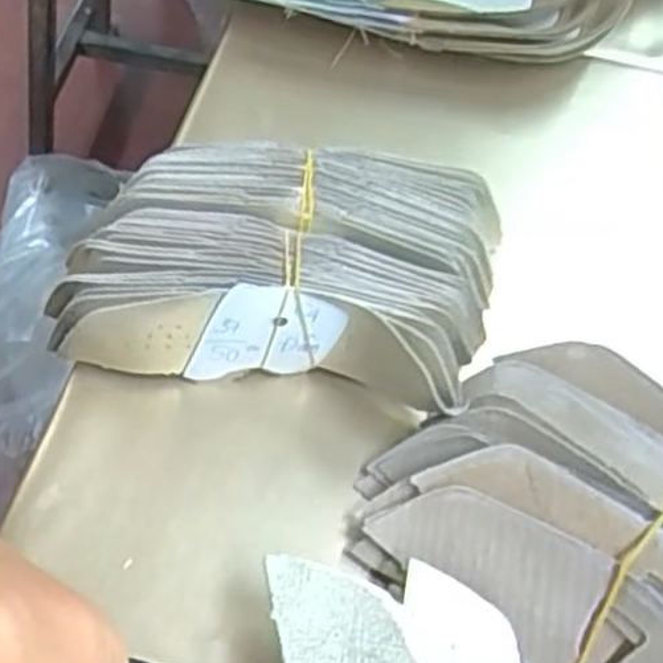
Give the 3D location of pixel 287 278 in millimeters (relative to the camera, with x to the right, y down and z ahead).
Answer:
(-17, -21, 368)

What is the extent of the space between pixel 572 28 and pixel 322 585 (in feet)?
1.089

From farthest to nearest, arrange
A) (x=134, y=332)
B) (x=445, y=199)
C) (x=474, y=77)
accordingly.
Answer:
(x=474, y=77), (x=445, y=199), (x=134, y=332)

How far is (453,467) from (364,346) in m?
0.062

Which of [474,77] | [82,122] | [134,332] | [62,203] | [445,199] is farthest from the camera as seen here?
[82,122]

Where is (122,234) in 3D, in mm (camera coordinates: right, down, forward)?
(-87, -40, 384)

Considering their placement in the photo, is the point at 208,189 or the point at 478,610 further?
the point at 208,189

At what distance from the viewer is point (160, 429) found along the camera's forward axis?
386mm

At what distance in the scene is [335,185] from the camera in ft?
1.326

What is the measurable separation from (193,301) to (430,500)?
117 mm

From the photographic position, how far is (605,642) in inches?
13.07

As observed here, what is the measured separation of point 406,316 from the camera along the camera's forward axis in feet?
1.234

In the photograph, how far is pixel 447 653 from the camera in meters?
0.321

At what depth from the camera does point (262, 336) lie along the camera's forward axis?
0.378 meters

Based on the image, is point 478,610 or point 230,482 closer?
point 478,610

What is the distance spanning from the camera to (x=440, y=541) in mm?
352

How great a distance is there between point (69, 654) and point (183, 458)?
231mm

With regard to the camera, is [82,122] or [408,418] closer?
[408,418]

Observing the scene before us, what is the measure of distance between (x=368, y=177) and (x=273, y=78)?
134 millimetres

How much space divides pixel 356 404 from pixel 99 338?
113 millimetres

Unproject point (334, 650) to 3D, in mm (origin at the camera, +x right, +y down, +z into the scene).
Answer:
(1, 106, 312)

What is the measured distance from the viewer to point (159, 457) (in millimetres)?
379

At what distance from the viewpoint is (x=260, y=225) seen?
39.0cm
